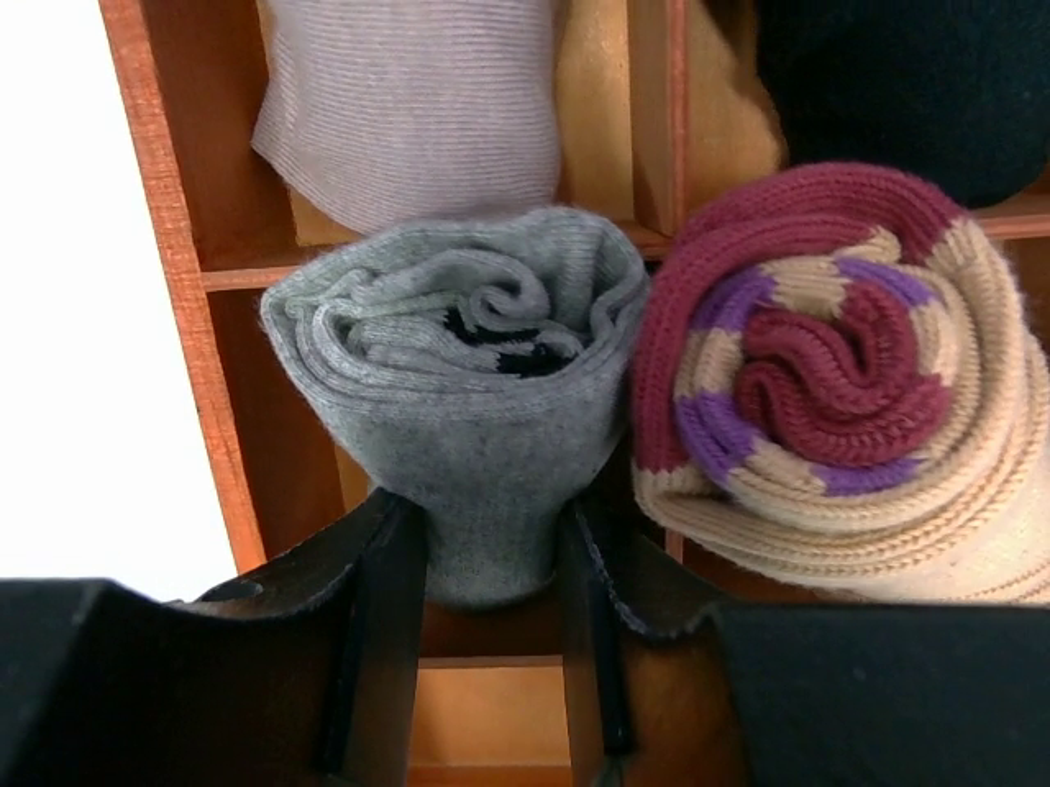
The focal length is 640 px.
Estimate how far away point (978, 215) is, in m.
0.103
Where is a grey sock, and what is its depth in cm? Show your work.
Position in the image: (456, 351)
Edge pixels: (363, 465), (647, 283)
Span in pixels = √((647 - 363)² + (465 - 283)²) = 337 px
Real span ≈ 5.3 cm
Distance from the camera = focal length × real span / span in pixels = 640 × 5.3 / 337 = 10.1 cm
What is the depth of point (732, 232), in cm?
9.0
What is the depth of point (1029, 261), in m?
0.131
